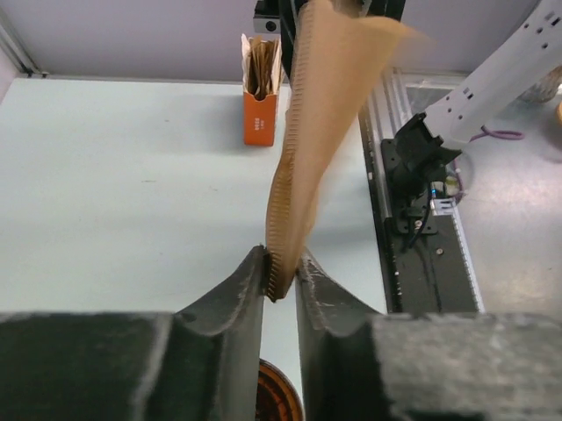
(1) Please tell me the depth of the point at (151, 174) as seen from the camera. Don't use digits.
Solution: twenty-four inches
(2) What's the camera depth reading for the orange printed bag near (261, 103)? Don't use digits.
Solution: twenty-one inches
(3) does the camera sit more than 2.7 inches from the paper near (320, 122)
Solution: yes
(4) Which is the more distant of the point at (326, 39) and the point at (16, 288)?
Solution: the point at (16, 288)
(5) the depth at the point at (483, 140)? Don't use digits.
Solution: twenty-seven inches
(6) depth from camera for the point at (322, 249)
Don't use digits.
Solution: twenty-two inches
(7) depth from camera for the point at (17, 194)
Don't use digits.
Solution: twenty-two inches
